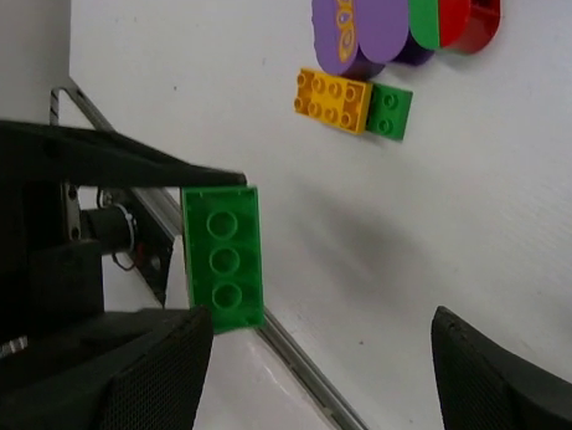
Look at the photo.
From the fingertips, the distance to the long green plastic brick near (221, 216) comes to 85 mm.
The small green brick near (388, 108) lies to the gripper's right.
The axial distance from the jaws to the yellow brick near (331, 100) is 206 mm.
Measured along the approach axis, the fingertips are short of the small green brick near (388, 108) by 193 mm.
